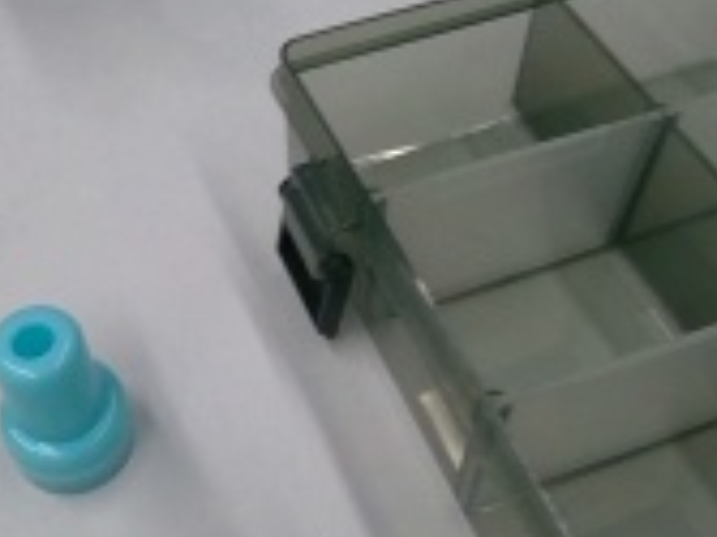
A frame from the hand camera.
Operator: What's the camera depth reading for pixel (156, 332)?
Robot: 20.9 cm.
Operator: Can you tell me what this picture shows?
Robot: It shows a close-up of a stepped turquoise piece beside part of a translucent grey divided box on a pale surface.
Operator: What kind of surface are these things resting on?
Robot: They are on a plain, pale whitish-grey surface.
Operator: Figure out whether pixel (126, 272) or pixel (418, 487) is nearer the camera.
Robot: Pixel (418, 487).
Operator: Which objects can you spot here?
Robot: There is a small glossy turquoise piece with a hole in its top and a see-through grey plastic box with compartments and a dark latch.
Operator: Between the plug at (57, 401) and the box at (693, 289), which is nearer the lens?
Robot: The plug.
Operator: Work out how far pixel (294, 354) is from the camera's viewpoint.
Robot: 20.8 cm.
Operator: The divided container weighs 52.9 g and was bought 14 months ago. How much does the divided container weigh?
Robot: 52.9 g
